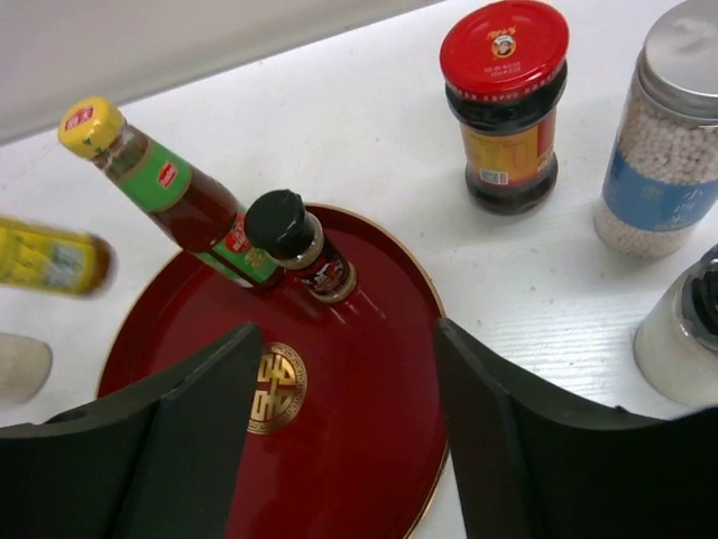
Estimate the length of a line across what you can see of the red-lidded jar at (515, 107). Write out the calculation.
True size ≈ 5.8 cm
Edges: (449, 107), (555, 107)
Size in the image = 555 − 449 = 106 px
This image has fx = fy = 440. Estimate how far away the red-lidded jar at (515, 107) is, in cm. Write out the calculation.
Distance = focal length × true size ÷ size in the image = 440 × 5.8 ÷ 106 = 24.1 cm
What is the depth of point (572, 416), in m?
0.07
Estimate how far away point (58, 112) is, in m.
0.64
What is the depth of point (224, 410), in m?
0.11
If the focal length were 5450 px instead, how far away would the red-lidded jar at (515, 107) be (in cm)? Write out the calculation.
Distance = focal length × true size ÷ size in the image = 5450 × 5.8 ÷ 106 = 298.2 cm
